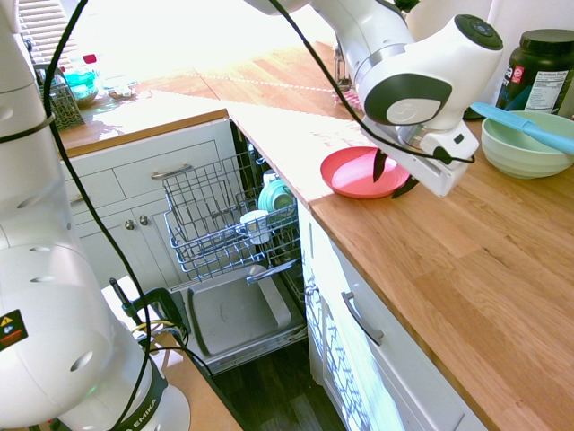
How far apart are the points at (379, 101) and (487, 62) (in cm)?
13.4
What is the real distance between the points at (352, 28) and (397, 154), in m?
0.233
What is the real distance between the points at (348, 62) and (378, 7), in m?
0.075
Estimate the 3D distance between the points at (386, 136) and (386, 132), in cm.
0.9
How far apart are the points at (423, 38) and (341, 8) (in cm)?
11.1
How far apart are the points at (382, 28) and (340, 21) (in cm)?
5.6
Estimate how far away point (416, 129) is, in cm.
53.1
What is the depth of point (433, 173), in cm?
58.6
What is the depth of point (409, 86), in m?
0.426
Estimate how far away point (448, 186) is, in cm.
57.1
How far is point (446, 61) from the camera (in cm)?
42.5
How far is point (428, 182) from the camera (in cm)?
60.5
